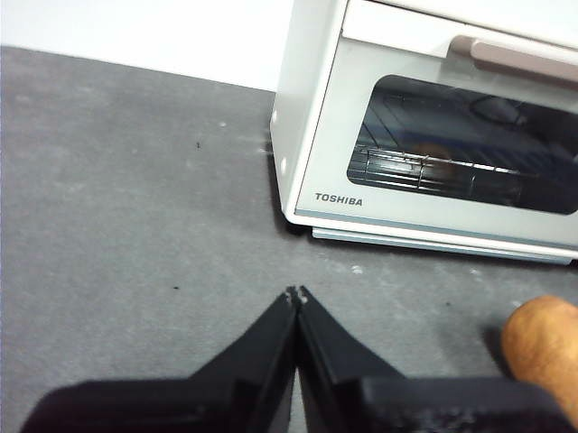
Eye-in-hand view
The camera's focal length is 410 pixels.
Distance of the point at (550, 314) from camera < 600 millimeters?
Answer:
yes
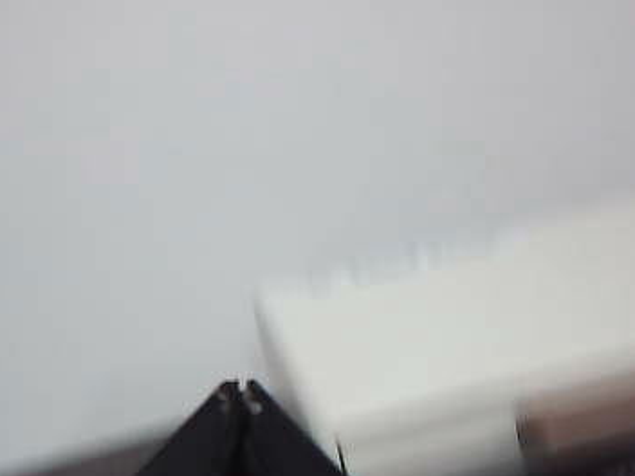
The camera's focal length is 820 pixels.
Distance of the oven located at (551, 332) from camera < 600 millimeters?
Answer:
yes
